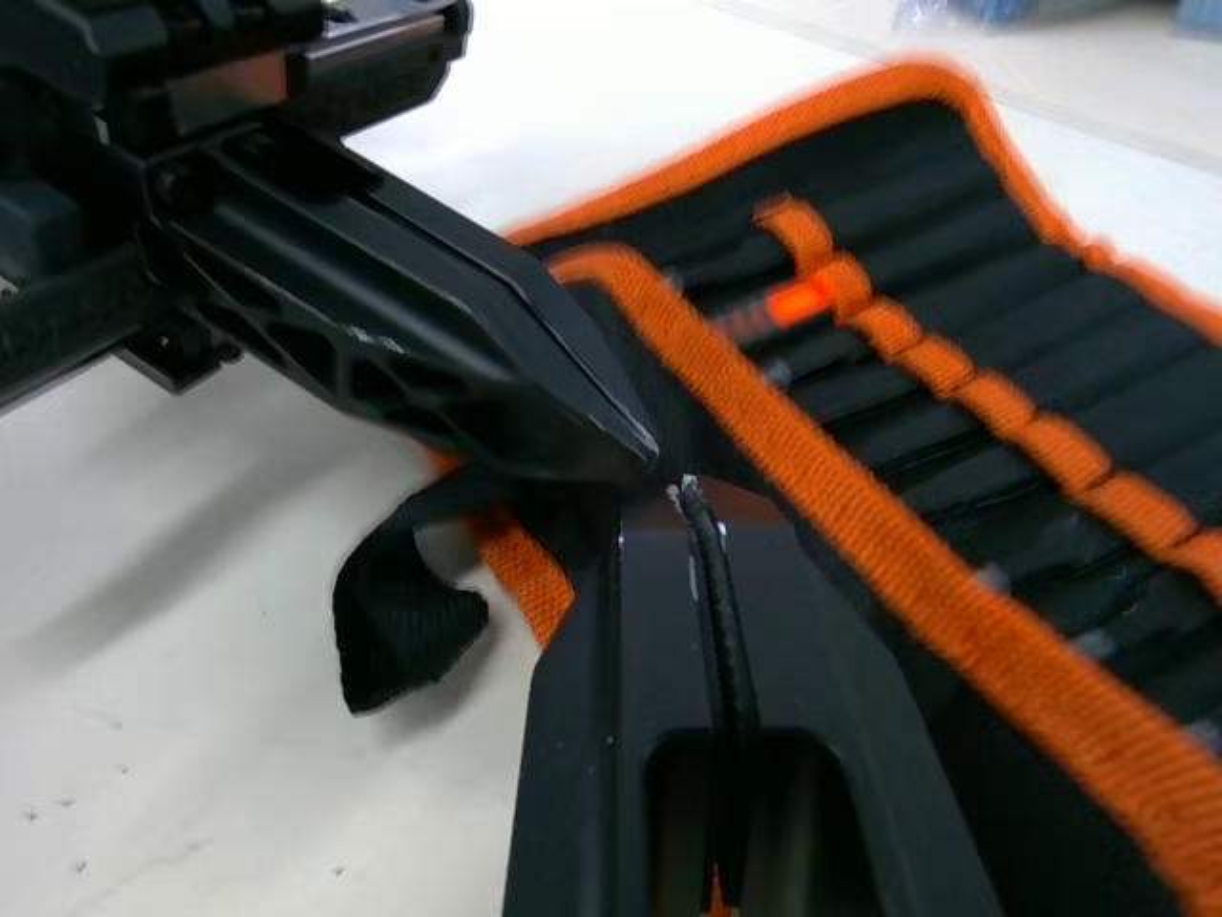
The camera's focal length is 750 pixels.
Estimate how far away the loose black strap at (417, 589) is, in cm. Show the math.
Actual size ≈ 2.5 cm
Edge pixels: (339, 573), (488, 605)
Apparent size = √((488 − 339)² + (605 − 573)²) = 152 px
Distance = focal length × actual size / apparent size = 750 × 2.5 / 152 = 12.3 cm
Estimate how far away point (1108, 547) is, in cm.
12.4
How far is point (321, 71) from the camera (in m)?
0.12
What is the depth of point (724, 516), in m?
0.08
